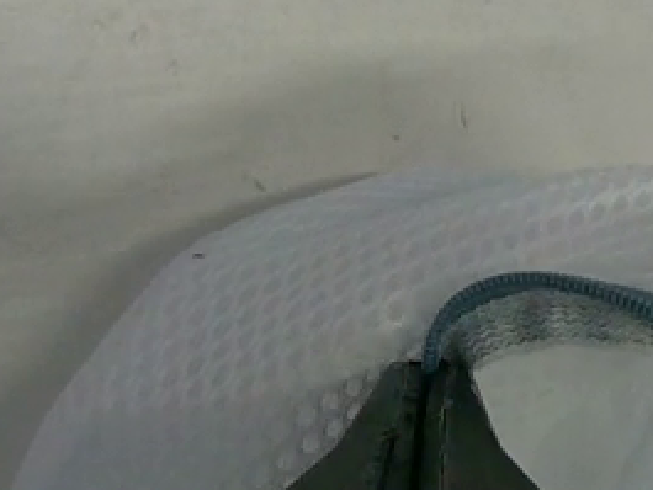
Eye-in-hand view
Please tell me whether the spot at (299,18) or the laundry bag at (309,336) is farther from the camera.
spot at (299,18)
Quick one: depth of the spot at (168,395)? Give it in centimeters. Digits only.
16.6
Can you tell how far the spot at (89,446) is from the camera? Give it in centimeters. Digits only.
17.0
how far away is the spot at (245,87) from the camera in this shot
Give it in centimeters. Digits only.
18.4
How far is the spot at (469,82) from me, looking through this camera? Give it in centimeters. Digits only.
20.8
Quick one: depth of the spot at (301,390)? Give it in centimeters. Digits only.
15.5
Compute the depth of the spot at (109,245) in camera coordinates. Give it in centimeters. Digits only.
17.7
